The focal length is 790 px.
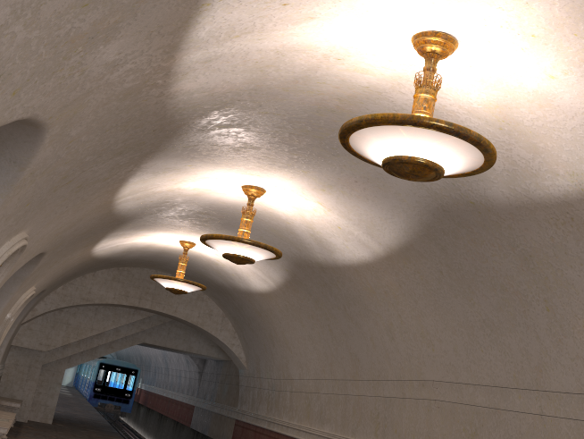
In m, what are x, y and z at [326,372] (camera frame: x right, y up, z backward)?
(0.59, -2.63, -13.56)

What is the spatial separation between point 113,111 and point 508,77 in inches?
106

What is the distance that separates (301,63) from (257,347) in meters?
12.6

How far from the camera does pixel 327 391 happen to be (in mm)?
13566

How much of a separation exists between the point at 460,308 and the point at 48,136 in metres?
5.23

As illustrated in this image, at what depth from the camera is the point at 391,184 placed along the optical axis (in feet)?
26.1

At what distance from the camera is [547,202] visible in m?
6.40

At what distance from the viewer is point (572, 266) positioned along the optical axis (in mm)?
6633

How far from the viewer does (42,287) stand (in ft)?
48.7

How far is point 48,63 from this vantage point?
3743 millimetres

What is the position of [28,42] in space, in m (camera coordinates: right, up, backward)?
(-1.08, 0.72, -3.32)

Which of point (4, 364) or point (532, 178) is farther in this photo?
point (4, 364)

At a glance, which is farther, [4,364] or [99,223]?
[4,364]

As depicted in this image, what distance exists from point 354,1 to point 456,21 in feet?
2.21

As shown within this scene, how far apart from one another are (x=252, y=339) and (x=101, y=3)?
14.8 m

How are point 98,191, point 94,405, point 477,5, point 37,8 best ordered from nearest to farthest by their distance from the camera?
point 37,8 < point 477,5 < point 98,191 < point 94,405

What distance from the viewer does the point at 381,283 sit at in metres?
10.2

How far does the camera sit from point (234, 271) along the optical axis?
50.0ft

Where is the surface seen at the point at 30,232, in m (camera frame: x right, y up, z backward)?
(-2.54, -0.12, -7.82)

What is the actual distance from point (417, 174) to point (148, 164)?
152 inches

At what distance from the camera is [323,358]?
535 inches

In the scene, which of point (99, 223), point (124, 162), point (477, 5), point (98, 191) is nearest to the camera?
point (477, 5)

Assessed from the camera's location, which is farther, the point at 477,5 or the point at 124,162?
the point at 124,162
